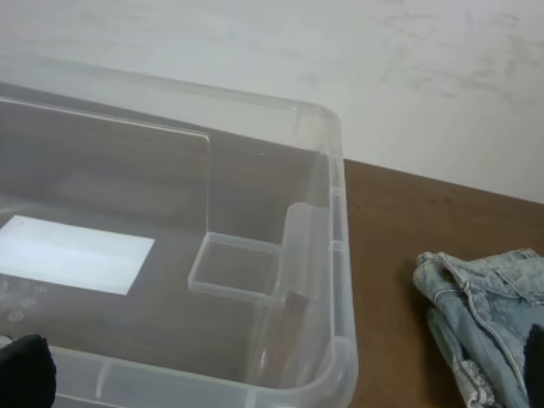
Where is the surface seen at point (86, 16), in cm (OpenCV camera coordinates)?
(-25.1, -25.4, 60.8)

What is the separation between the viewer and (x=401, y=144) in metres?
0.610

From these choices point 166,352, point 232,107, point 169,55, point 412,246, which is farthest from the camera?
point 169,55

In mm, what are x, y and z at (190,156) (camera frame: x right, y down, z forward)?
(-70, -41, 393)

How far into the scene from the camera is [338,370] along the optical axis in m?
0.147

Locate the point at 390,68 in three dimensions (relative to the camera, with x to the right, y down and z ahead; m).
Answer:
(0.148, -0.169, 0.565)

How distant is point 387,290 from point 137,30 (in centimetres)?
46.6

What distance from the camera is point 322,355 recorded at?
15.9 cm

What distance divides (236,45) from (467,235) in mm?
366

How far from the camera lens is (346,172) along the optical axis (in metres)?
0.597

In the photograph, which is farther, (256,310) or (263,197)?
(263,197)

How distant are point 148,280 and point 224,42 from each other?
1.176 feet

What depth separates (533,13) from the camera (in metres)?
0.505

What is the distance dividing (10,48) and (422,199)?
614 mm

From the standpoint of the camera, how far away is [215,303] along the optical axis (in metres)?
0.349

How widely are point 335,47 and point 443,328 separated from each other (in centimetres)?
37.4

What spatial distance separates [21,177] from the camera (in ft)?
1.347

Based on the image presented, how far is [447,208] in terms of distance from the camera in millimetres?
550

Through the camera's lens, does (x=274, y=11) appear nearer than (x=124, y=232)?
No

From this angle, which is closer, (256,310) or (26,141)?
(256,310)

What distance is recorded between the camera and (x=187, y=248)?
400mm

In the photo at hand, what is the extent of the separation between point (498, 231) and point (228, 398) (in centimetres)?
46.3

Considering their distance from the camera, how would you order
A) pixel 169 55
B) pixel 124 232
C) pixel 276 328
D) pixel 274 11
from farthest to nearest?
1. pixel 169 55
2. pixel 274 11
3. pixel 124 232
4. pixel 276 328
